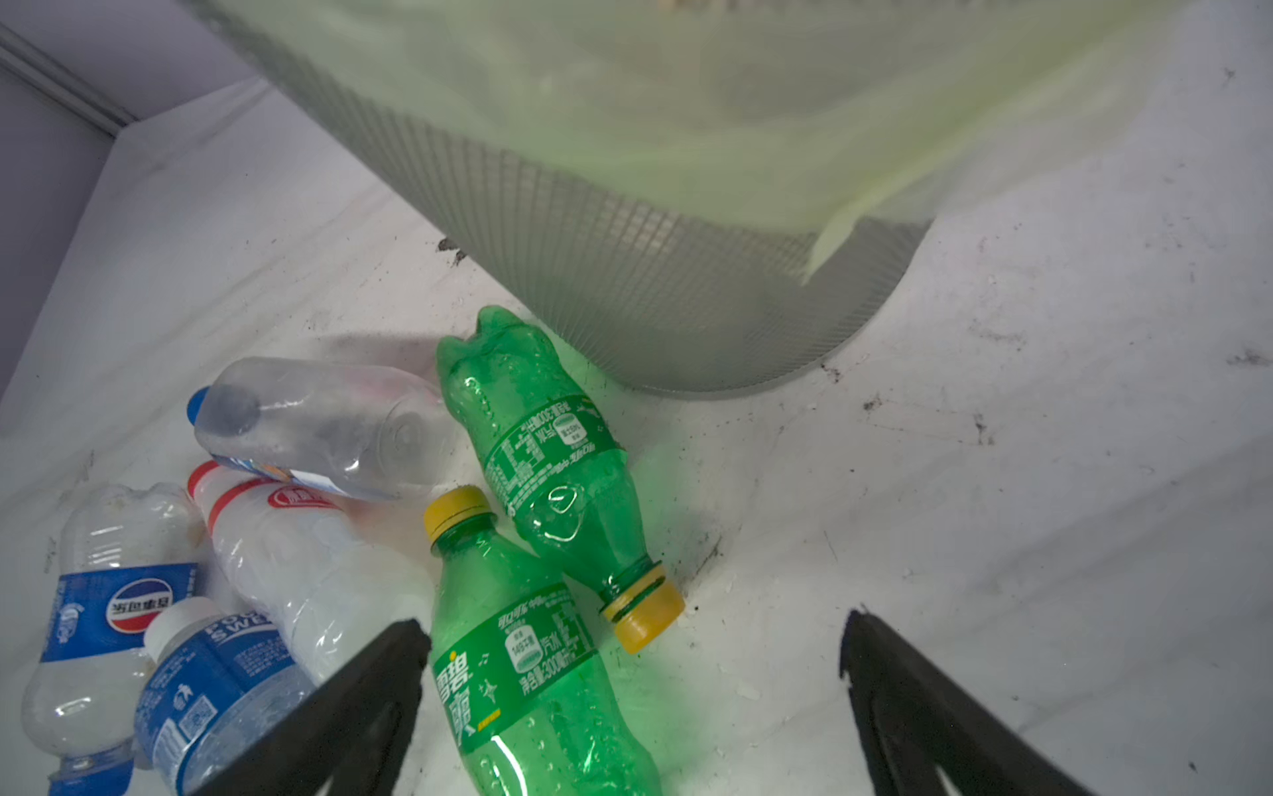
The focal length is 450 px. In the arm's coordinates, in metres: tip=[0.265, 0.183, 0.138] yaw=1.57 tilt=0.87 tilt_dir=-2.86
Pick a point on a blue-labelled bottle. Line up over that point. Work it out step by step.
Blue-labelled bottle: at (215, 681)
Spot straight below the gripper: (715, 605)
Error right in the image ≈ -0.217 m
Error up in the image ≈ -0.031 m
Image right, in the arm's axes = (cos(yaw), sin(yaw)) = (cos(1.57), sin(1.57)) = (0.001, 1.000)
Image up, in the arm's axes = (-sin(yaw), cos(yaw)) = (-1.000, 0.001)
Move = error right · image right + error up · image up = -0.217 · (0.001, 1.000) + (-0.031) · (-1.000, 0.001) = (0.031, -0.217) m
New position = tip + move = (0.265, 0.183) + (0.031, -0.217) = (0.296, -0.034) m
Length of the move = √(0.031² + (-0.217)²) = 0.219 m
Lined up before moving (within 0.02 m)? 0.219 ≥ 0.02, so no
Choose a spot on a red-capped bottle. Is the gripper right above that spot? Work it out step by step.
Red-capped bottle: at (295, 552)
Spot straight below the gripper: (715, 605)
Error right in the image ≈ -0.190 m
Error up in the image ≈ 0.020 m
Image right, in the arm's axes = (cos(yaw), sin(yaw)) = (cos(1.57), sin(1.57)) = (0.001, 1.000)
Image up, in the arm's axes = (-sin(yaw), cos(yaw)) = (-1.000, 0.001)
Move = error right · image right + error up · image up = -0.190 · (0.001, 1.000) + 0.020 · (-1.000, 0.001) = (-0.020, -0.190) m
New position = tip + move = (0.265, 0.183) + (-0.020, -0.190) = (0.245, -0.007) m
Length of the move = √((-0.020)² + (-0.190)²) = 0.191 m
Lined up (within 0.02 m)? 0.191 ≥ 0.02, so no
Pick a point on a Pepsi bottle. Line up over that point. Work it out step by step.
Pepsi bottle: at (117, 605)
Spot straight below the gripper: (715, 605)
Error right in the image ≈ -0.323 m
Error up in the image ≈ -0.006 m
Image right, in the arm's axes = (cos(yaw), sin(yaw)) = (cos(1.57), sin(1.57)) = (0.001, 1.000)
Image up, in the arm's axes = (-sin(yaw), cos(yaw)) = (-1.000, 0.001)
Move = error right · image right + error up · image up = -0.323 · (0.001, 1.000) + (-0.006) · (-1.000, 0.001) = (0.006, -0.323) m
New position = tip + move = (0.265, 0.183) + (0.006, -0.323) = (0.271, -0.140) m
Length of the move = √(0.006² + (-0.323)²) = 0.323 m
Lined up before moving (within 0.02 m)? 0.323 ≥ 0.02, so no
